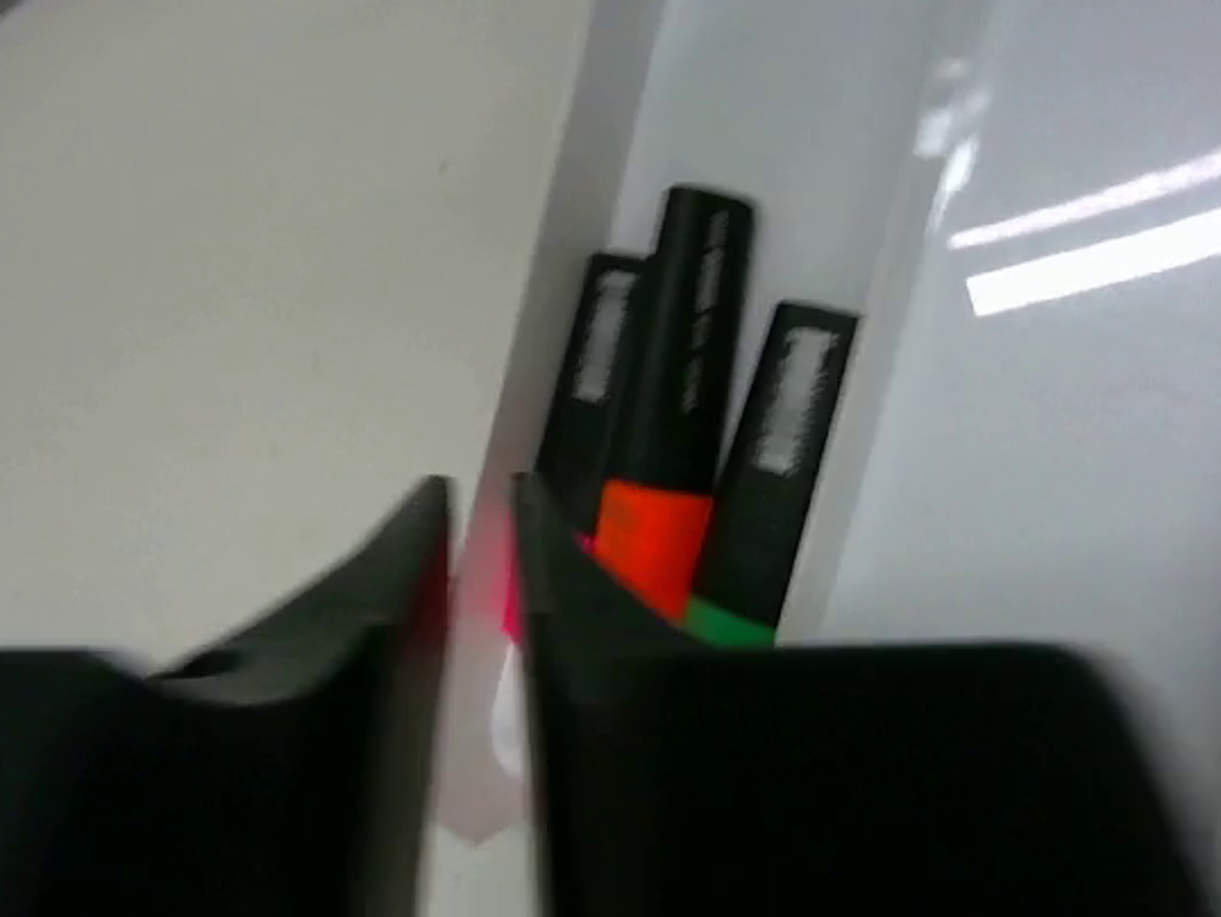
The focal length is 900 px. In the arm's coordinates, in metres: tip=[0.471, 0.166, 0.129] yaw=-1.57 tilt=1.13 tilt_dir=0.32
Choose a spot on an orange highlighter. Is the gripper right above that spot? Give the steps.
Orange highlighter: at (663, 450)
Spot straight below the gripper: (669, 499)
Error right in the picture ~ -0.001 m
Error up in the picture ~ 0.012 m
Picture right, in the arm's axes = (cos(yaw), sin(yaw)) = (cos(-1.57), sin(-1.57)) = (0.001, -1.000)
Picture up, in the arm's axes = (-sin(yaw), cos(yaw)) = (1.000, 0.001)
Move = error right * picture right + error up * picture up = -0.001 * (0.001, -1.000) + 0.012 * (1.000, 0.001) = (0.012, 0.001) m
New position = tip + move = (0.471, 0.166) + (0.012, 0.001) = (0.483, 0.167) m
Length of the move = sqrt(0.012**2 + 0.001**2) = 0.012 m
Lined up (within 0.02 m)? 0.012 < 0.02, so yes
